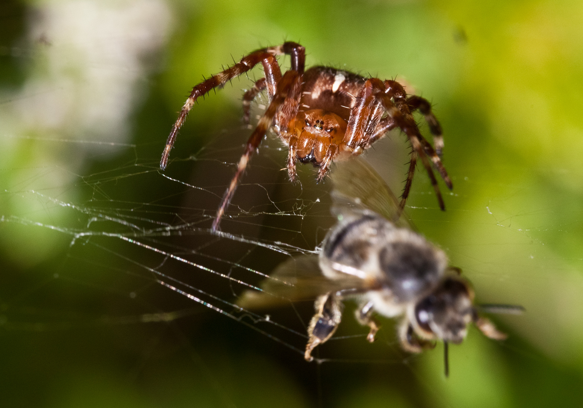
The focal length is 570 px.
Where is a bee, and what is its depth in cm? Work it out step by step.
Pixel: (378, 272)
Endpoints: (319, 246), (506, 335)
Size in pixels = √((506 - 319)² + (335 - 246)²) = 207 px
True size ≈ 1.2 cm
Distance = focal length · true size / size in pixels = 570 · 1.2 / 207 = 3.3 cm
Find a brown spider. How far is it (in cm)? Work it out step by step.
Pixel: (323, 116)
Endpoints: (187, 100), (439, 133)
Size in pixels = √((439 - 187)² + (133 - 100)²) = 254 px
True size ≈ 2.1 cm
Distance = focal length · true size / size in pixels = 570 · 2.1 / 254 = 4.7 cm
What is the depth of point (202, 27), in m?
0.061
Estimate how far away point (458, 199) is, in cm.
5.2
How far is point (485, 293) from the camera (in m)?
0.048
